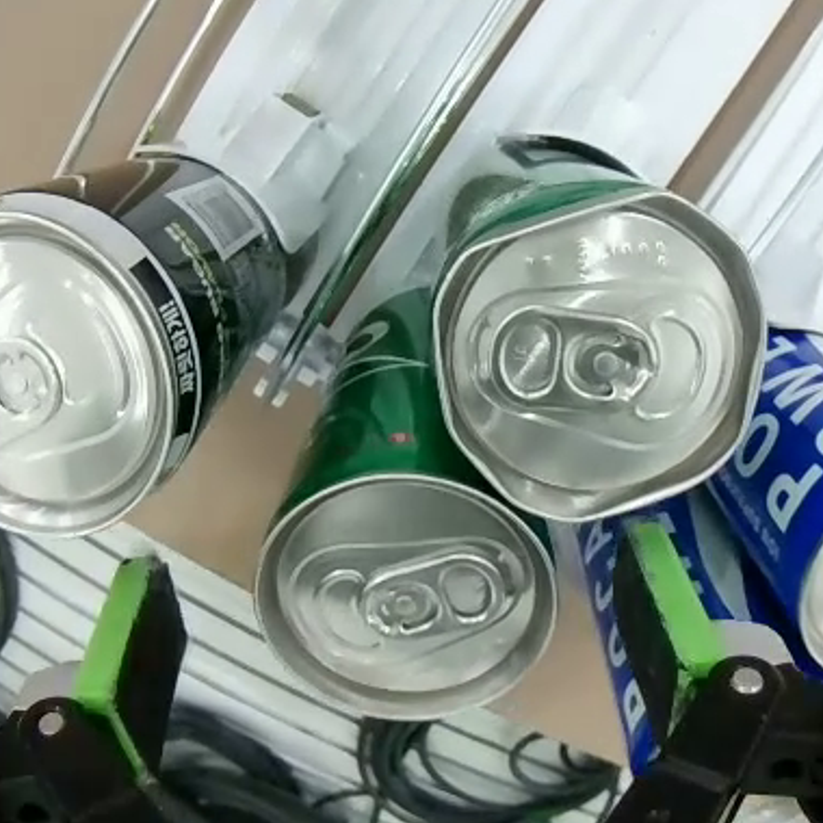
- the green can seen at column 406, row 596 to the can rack seen at column 449, row 1 straight line: 7 inches
